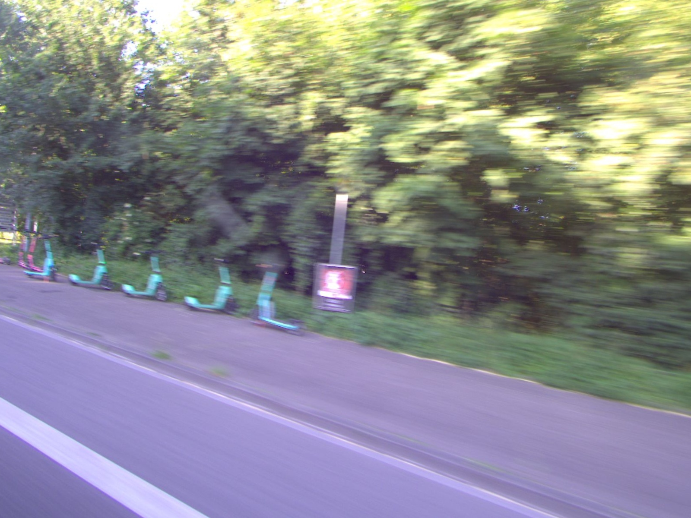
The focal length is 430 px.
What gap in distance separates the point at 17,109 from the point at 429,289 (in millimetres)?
11818

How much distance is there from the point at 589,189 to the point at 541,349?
2.41 metres

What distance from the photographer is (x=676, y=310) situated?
667cm

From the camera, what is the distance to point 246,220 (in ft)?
38.8

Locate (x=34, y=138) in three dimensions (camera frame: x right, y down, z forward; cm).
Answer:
(-925, -344, 1225)

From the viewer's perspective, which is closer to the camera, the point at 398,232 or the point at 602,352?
the point at 602,352

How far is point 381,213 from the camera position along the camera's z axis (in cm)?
918

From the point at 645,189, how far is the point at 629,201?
2.48 feet

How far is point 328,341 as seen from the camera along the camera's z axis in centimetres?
756

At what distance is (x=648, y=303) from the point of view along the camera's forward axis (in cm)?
694

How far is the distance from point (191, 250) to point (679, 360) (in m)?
11.1

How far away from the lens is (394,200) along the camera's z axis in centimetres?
771

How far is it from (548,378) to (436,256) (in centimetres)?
267

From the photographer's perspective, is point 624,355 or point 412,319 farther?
point 412,319

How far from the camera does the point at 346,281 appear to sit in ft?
27.7

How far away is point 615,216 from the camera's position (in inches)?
276

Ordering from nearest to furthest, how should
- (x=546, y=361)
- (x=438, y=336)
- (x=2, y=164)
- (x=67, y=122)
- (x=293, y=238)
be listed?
(x=546, y=361) < (x=438, y=336) < (x=293, y=238) < (x=2, y=164) < (x=67, y=122)

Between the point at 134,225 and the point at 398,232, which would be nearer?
the point at 398,232

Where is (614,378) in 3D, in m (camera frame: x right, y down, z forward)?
(3.73, 1.60, 6.12)

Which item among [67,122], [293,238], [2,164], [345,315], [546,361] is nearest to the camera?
[546,361]

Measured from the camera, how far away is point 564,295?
7.57 meters

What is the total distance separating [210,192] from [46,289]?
4515 millimetres

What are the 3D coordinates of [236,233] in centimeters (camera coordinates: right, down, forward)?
(-271, -61, 1049)
